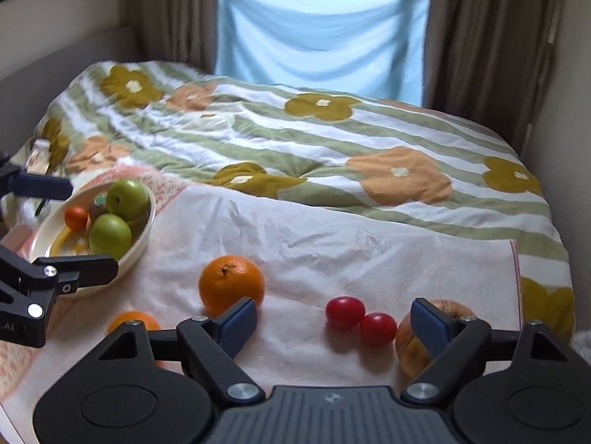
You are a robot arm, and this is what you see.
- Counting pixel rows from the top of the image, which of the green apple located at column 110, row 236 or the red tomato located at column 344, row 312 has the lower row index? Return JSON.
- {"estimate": "the green apple"}
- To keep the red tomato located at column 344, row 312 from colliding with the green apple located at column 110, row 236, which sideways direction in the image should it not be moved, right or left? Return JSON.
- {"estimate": "left"}
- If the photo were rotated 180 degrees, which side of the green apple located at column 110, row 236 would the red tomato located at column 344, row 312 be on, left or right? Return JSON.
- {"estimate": "left"}
